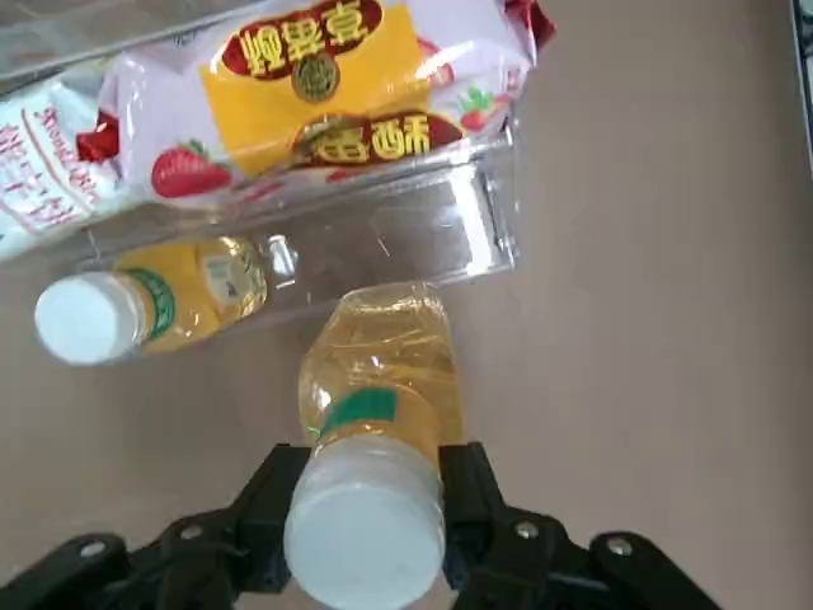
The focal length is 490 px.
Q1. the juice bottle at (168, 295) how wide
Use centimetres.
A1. 6cm

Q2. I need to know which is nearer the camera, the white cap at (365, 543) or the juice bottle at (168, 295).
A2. the white cap

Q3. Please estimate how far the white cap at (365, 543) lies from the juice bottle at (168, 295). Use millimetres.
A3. 199mm

